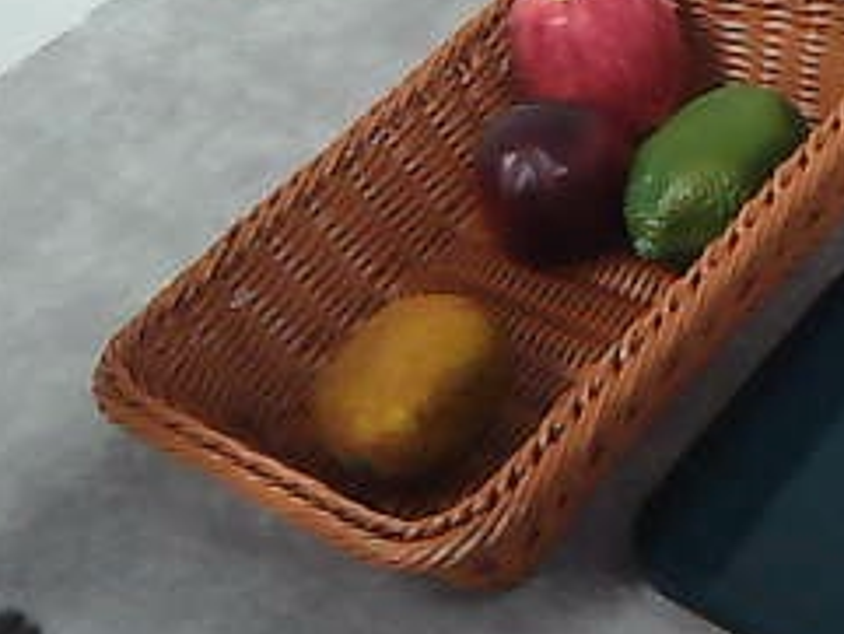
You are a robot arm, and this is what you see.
Could you tell me the width of the red fruit located at (551, 159)? [inches]
2.0 inches

For the log: distance between the brown woven wicker basket located at (372, 222) and the red fruit located at (551, 159)? [inches]
3.5 inches

Tell me how far into the scene the red fruit located at (551, 159) sits, measured from the camera. [inches]
22.5 inches

Range to the brown woven wicker basket? [inches]
24.4 inches

